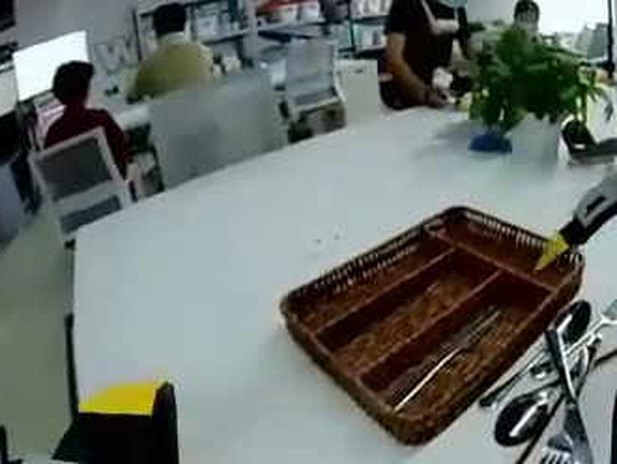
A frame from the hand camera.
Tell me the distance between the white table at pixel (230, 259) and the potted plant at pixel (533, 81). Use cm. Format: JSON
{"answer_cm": 73.7}

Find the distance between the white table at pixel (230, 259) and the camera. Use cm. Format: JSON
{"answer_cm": 73.2}

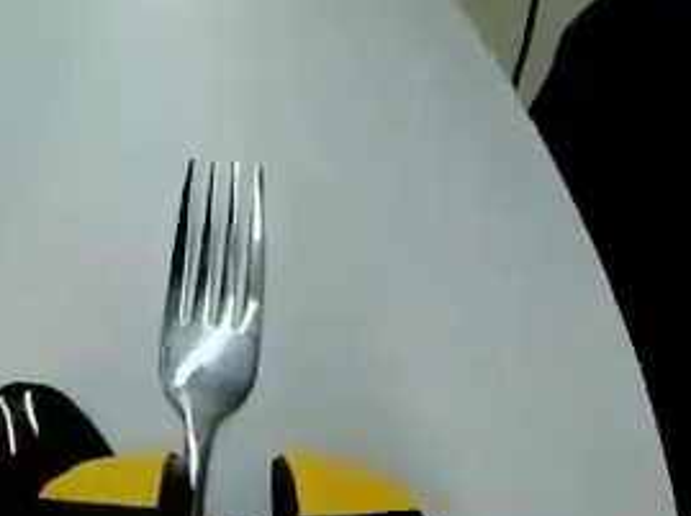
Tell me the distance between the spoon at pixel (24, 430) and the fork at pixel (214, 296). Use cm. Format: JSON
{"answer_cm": 6.3}

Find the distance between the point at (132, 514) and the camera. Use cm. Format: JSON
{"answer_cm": 8.0}

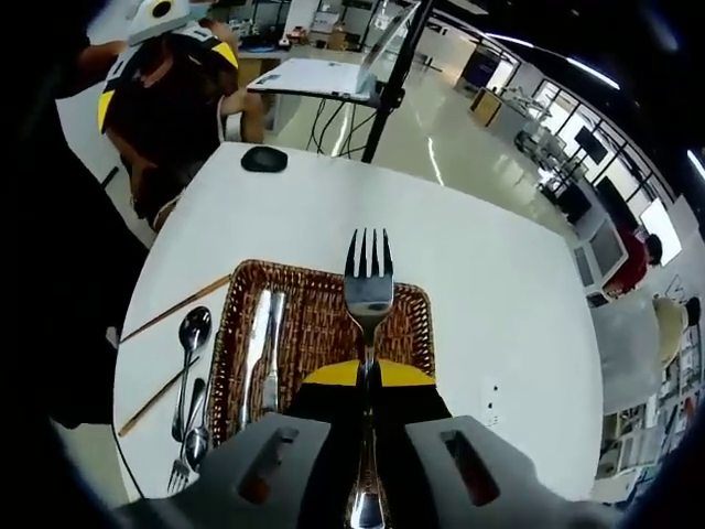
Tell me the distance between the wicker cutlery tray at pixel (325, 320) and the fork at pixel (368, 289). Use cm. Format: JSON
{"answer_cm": 18.7}

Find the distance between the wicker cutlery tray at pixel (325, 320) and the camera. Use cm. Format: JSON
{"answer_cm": 29.8}

